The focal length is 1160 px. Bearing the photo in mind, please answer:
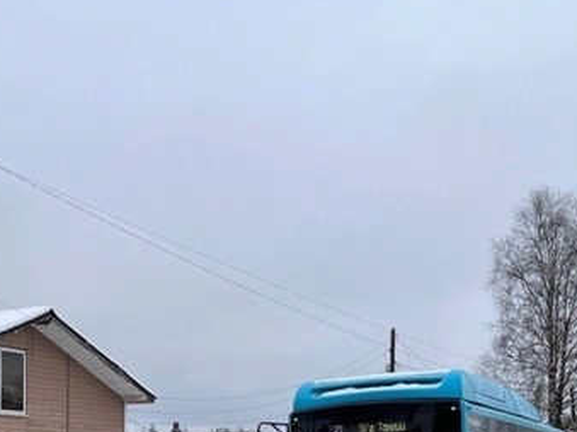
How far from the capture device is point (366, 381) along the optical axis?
56.0 ft

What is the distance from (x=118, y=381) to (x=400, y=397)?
690 inches

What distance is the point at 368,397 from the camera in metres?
16.6

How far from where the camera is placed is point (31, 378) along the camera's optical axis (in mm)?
29536

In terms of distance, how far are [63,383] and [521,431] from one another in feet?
48.5

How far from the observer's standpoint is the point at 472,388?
16946mm

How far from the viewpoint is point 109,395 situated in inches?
1294

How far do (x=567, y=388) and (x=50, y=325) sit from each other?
35955 millimetres

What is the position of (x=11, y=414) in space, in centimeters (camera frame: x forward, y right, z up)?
(2862, -696, -497)

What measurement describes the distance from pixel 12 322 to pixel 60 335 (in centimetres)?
205

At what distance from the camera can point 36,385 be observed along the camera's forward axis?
97.5ft

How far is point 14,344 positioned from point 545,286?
36.9 m

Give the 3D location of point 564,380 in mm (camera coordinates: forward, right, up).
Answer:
(58612, 13882, -8295)

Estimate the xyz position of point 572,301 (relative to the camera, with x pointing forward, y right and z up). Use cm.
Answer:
(5928, 1439, -439)

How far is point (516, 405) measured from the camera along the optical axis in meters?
20.4

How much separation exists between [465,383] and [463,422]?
74 cm

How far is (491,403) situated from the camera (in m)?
18.1

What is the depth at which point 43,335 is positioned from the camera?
30066 millimetres
